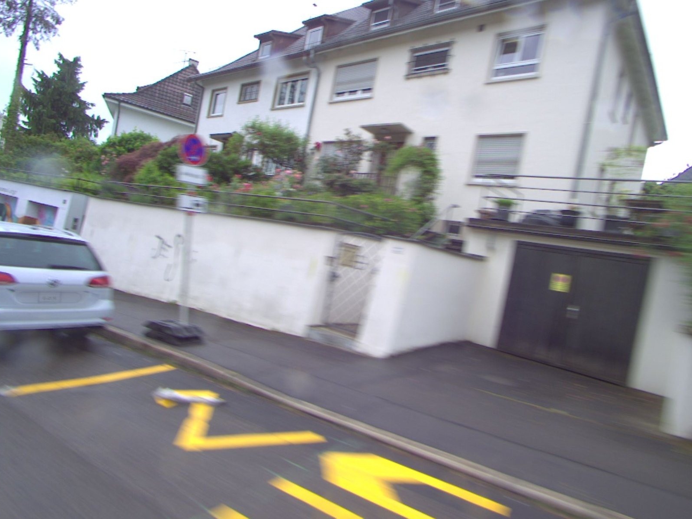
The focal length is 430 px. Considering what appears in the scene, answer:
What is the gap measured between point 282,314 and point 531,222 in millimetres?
5140

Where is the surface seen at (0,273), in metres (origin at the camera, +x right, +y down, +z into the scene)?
(-3.64, 0.14, 4.65)

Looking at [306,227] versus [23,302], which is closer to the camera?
[23,302]

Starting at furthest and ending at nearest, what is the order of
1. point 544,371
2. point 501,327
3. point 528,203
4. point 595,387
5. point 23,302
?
point 528,203, point 501,327, point 544,371, point 595,387, point 23,302

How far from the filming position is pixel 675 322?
21.4 ft

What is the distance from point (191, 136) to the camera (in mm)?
5797

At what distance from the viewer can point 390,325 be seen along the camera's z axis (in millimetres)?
6638

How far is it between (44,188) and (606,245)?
16100mm

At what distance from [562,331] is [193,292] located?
24.3ft

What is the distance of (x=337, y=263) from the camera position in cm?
772

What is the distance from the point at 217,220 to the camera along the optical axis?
9302 mm

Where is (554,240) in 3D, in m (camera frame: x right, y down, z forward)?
(3.85, -0.35, 7.73)

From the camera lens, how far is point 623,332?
6.90 m

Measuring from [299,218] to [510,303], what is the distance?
4.50m

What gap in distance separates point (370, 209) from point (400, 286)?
2.53m

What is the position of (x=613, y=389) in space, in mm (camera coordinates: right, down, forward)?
(4162, 1943, 6446)

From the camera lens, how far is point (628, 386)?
6.76 meters

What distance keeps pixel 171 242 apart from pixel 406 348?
6.22 metres

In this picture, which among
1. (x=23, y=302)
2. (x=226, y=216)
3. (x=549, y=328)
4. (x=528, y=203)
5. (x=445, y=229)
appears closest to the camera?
(x=23, y=302)

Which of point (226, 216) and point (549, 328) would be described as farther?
point (226, 216)

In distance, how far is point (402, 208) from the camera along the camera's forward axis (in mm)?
9158

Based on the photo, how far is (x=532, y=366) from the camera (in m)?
7.20

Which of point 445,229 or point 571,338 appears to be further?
point 445,229
